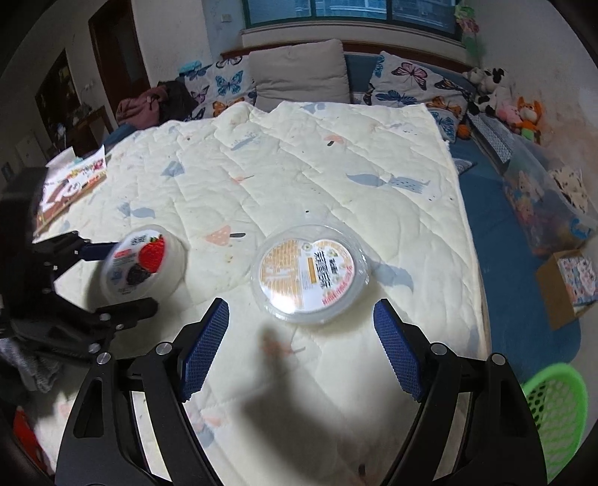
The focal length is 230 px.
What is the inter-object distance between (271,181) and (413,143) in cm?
20.4

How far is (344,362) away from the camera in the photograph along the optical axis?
0.128m

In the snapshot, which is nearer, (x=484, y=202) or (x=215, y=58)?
(x=484, y=202)

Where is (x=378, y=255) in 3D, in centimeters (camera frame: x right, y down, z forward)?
(6.2, 1.1, 17.6)

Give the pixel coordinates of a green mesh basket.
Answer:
(557,411)

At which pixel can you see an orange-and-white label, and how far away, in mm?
[310, 273], 135 mm

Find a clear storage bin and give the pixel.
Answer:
[542,202]

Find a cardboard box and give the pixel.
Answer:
(561, 289)

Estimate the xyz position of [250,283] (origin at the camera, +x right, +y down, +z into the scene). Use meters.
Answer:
(-0.038, 0.032, 0.170)

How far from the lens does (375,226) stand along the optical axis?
0.641 feet

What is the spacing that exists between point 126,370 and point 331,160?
27.5cm

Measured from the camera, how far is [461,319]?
13.2cm

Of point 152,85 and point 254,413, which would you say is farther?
point 152,85

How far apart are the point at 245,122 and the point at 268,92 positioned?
109.3 centimetres

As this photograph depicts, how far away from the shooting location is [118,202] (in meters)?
0.268

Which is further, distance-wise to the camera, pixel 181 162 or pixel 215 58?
pixel 215 58

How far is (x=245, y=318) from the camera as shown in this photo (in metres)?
0.152

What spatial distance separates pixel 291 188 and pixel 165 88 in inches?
69.17

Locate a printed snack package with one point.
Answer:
(71, 183)

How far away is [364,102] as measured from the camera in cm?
113.3

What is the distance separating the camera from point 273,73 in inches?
44.08

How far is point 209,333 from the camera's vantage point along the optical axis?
9.0 cm
